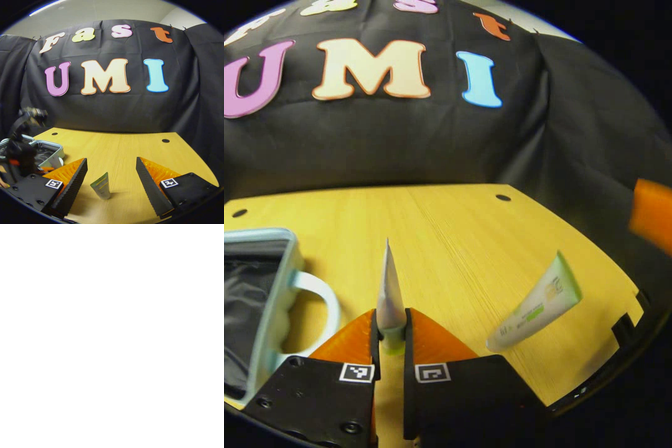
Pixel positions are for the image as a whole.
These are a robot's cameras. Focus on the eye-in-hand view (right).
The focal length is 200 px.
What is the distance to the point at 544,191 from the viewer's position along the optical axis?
2.811ft

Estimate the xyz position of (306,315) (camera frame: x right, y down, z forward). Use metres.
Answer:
(-0.169, 0.134, 0.177)

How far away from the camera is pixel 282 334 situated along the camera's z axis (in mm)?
127

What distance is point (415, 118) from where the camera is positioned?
52.2 centimetres

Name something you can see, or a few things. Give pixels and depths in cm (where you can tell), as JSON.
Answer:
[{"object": "open light-blue suitcase", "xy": [271, 274], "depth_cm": 20.0}, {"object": "wooden table", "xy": [445, 224], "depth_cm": 45.1}, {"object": "pale tube", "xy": [389, 286]}]

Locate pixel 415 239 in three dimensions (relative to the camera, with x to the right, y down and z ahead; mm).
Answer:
(-62, 35, 382)

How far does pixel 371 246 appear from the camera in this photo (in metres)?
0.342

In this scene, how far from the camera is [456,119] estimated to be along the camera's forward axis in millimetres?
574

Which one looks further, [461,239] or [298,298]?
[461,239]

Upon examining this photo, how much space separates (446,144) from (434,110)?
0.135 metres

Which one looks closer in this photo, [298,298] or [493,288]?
[298,298]

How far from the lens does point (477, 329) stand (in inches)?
8.99

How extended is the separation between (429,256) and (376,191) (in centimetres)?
33.7

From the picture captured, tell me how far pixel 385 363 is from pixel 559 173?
3.254ft

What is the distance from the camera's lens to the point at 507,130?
67.3 cm

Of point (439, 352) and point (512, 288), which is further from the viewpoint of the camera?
point (512, 288)

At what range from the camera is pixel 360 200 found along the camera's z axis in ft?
1.636

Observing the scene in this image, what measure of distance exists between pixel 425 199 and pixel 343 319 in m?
0.419
